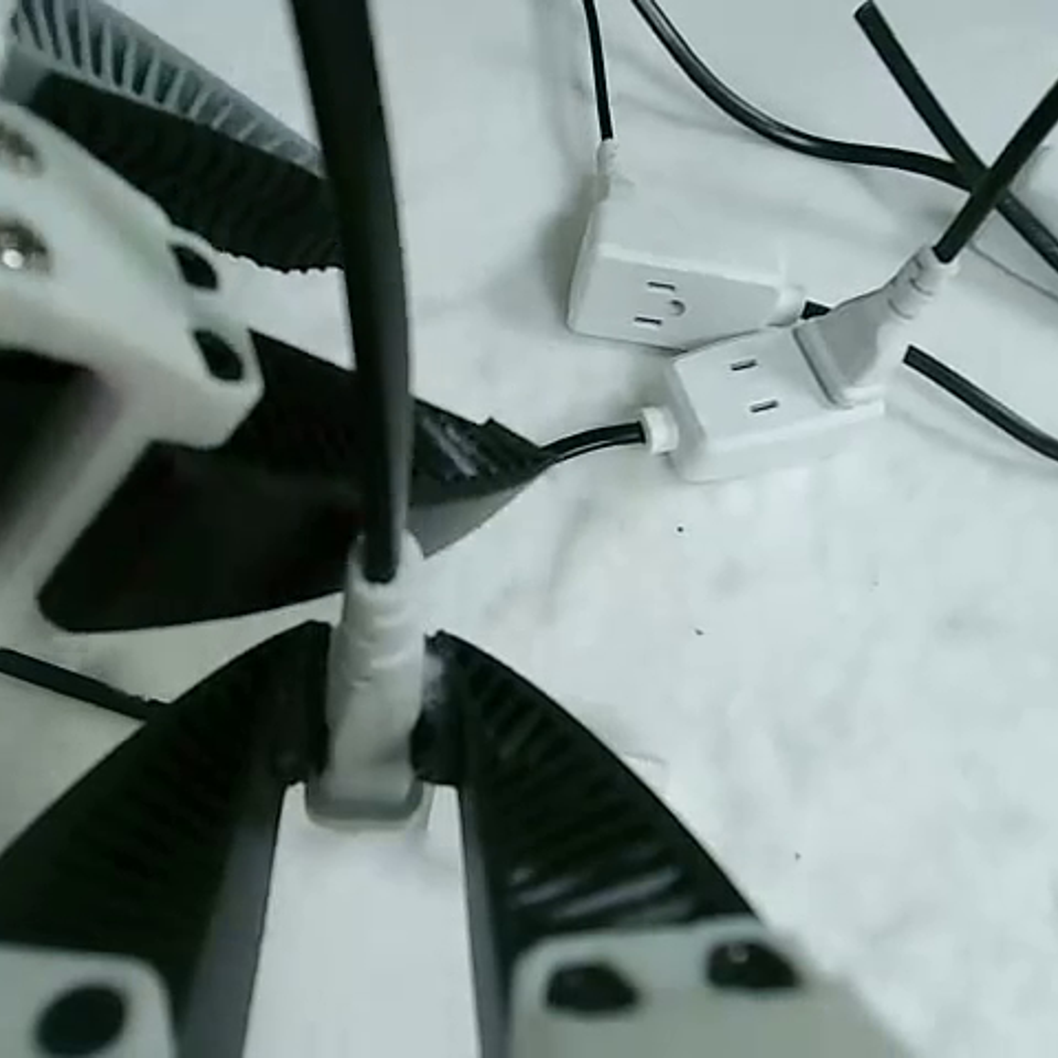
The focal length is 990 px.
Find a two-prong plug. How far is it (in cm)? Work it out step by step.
Location: (362, 761)
Opposite edges: (329, 673), (430, 686)
Apparent span = √((430 − 329)² + (686 − 673)²) = 102 px
True span ≈ 1.3 cm
Depth = focal length × true span ÷ apparent span = 990 × 1.3 ÷ 102 = 12.6 cm
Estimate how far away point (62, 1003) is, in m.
0.07
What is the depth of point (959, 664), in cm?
23.5
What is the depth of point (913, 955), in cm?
20.7
